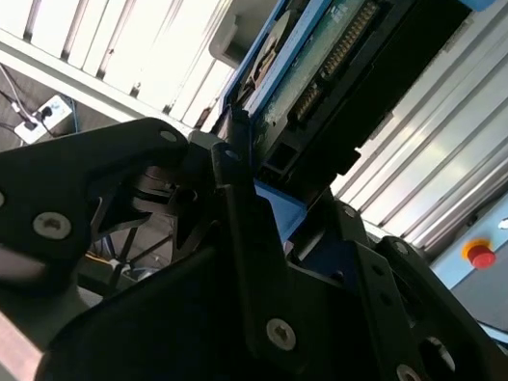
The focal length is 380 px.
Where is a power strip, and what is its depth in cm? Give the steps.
Position in the image: (60, 108)
Endpoints: (36, 111), (50, 129)
Span in the image = √((50 - 36)² + (129 - 111)²) = 23 px
Physical span ≈ 7.6 cm
Depth = focal length × physical span / span in the image = 380 × 7.6 / 23 = 125.6 cm
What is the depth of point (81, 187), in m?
0.078
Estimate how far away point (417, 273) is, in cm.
10.9
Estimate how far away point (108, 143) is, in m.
0.094
